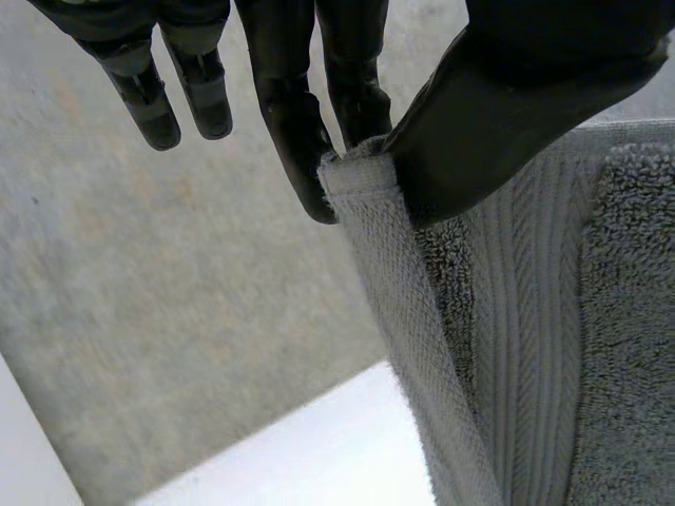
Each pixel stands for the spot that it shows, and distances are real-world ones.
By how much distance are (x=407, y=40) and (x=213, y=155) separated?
429 mm

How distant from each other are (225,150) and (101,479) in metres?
0.542

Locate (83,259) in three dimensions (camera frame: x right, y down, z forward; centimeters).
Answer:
(-38.0, 0.5, 61.4)

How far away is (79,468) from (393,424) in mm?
472

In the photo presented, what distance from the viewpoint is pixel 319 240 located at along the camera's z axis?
726 millimetres

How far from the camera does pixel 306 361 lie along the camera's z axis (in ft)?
2.353

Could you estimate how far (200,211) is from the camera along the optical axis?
0.664 meters

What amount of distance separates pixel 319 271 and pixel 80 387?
406 millimetres

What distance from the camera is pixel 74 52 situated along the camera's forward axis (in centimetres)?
60.6

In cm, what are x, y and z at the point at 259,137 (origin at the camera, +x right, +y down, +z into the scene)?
(-13.2, -20.0, 69.4)

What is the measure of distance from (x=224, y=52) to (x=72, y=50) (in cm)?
21.9

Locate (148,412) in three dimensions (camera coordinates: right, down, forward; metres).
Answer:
(-0.296, 0.243, 0.639)

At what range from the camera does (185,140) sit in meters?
0.657

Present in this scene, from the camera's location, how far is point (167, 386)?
648mm

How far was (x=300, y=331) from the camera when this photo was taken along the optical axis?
714 mm

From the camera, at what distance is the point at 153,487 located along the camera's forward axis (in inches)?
25.19

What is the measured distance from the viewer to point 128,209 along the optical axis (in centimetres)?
63.2

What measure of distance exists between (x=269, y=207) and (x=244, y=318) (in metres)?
0.191
